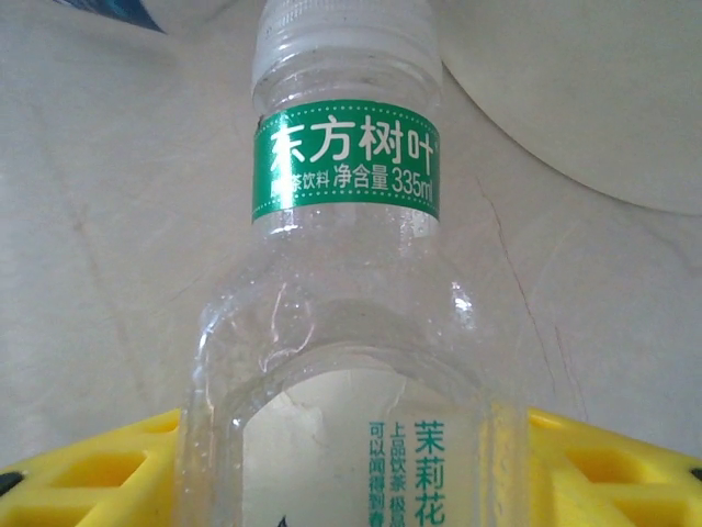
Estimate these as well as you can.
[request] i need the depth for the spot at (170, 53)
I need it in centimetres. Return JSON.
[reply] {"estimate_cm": 13.2}
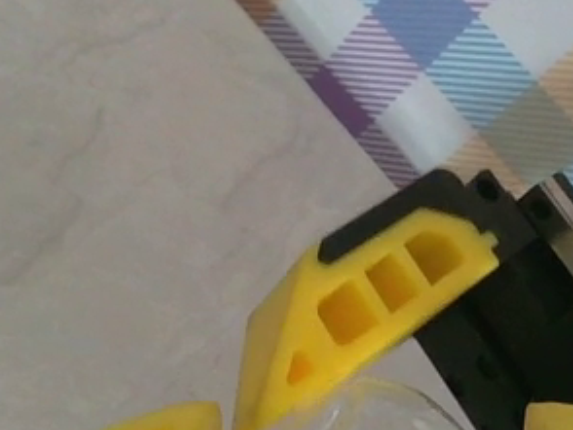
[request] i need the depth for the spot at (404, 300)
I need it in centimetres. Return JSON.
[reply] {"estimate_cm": 16.0}
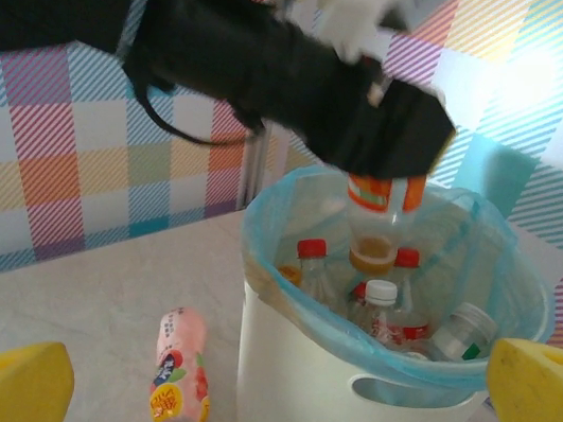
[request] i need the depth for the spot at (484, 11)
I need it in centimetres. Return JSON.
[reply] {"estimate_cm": 51.8}
